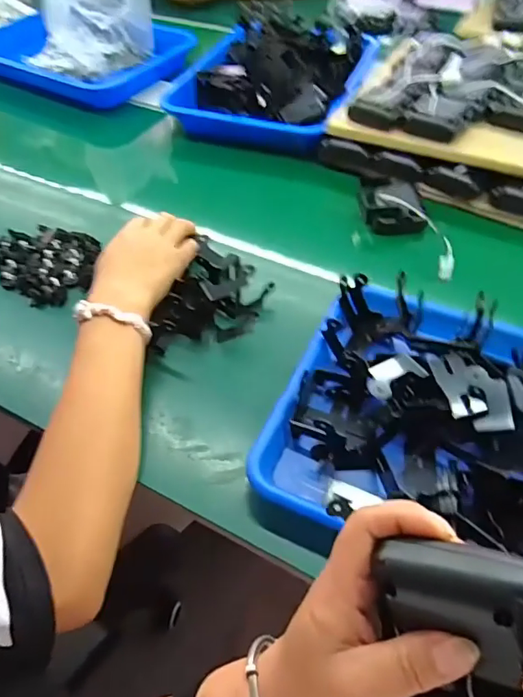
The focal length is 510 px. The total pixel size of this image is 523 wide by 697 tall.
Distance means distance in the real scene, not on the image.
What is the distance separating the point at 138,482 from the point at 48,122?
2.780 feet

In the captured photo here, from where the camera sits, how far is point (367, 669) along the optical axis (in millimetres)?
221

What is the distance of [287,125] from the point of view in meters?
0.720

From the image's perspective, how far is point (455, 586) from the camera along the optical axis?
8.23 inches

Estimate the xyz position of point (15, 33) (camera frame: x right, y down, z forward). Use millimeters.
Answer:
(-465, -596, 966)

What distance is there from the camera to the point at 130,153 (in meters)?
0.968

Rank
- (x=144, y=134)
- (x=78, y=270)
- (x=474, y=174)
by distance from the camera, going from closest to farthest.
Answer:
(x=78, y=270), (x=474, y=174), (x=144, y=134)

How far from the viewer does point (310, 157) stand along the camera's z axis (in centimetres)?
74.1

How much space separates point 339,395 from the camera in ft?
1.489

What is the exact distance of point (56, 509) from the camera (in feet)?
1.163

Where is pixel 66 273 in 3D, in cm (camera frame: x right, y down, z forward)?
(-21.2, -8.2, 55.5)

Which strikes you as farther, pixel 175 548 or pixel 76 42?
pixel 175 548

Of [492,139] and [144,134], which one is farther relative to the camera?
[144,134]

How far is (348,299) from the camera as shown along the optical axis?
0.500 meters

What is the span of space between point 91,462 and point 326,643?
8.75 inches

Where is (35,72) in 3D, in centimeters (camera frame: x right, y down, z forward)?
(-38.8, -47.2, 87.6)

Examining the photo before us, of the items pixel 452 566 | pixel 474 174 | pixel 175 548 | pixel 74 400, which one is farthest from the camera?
pixel 175 548

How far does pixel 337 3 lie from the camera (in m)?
1.026

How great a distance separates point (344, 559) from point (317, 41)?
2.852 feet

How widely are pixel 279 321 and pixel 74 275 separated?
229mm

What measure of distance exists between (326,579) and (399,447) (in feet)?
0.666

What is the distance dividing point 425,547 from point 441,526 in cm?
1.2

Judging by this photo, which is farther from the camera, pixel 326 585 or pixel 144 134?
pixel 144 134
